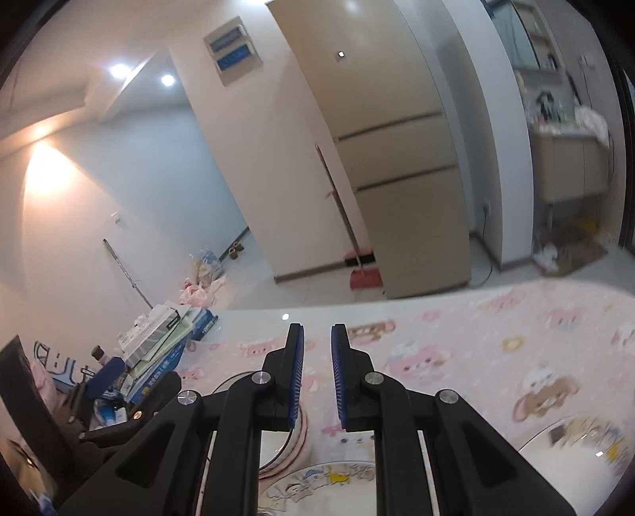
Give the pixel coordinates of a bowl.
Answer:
[286,437]

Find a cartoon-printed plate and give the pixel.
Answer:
(318,488)

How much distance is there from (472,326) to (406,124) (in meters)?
0.89

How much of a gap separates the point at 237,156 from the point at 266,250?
78.0cm

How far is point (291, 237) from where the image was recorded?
181.6cm

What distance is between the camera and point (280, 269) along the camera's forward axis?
6.643 feet

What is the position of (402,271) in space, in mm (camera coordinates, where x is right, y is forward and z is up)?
(451, 1241, -19)

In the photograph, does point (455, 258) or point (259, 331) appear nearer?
point (259, 331)

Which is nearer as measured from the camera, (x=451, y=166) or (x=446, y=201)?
(x=451, y=166)

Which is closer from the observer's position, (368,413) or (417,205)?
(368,413)

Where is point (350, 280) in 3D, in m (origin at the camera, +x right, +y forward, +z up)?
(0.234, 1.721, -0.089)

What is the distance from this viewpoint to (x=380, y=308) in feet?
1.26

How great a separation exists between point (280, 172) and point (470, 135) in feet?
4.09

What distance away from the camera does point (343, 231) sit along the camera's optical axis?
1.68m

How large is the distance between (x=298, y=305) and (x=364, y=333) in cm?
138.9

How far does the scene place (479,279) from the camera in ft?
3.99

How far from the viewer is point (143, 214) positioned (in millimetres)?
2057

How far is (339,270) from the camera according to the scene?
6.165 feet

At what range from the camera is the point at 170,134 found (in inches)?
95.82
